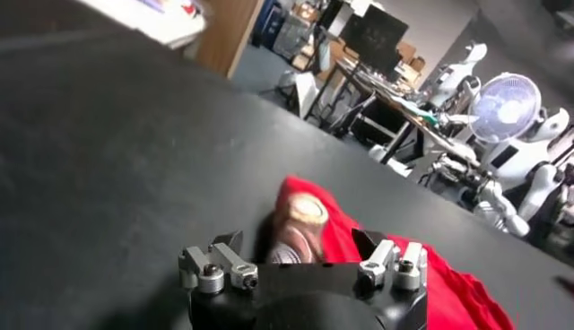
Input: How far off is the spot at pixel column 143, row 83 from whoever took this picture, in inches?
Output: 14.7 in
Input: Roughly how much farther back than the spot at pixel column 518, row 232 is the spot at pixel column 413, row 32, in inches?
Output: 176.2 in
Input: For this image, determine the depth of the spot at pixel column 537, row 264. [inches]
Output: 25.4 in
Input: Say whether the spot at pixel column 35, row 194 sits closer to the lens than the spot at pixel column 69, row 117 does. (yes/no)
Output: yes
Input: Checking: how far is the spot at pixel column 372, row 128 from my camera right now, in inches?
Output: 157.0 in
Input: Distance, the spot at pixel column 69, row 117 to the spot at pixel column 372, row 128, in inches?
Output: 157.3 in
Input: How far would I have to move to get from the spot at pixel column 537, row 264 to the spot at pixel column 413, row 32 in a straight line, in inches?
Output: 259.3 in
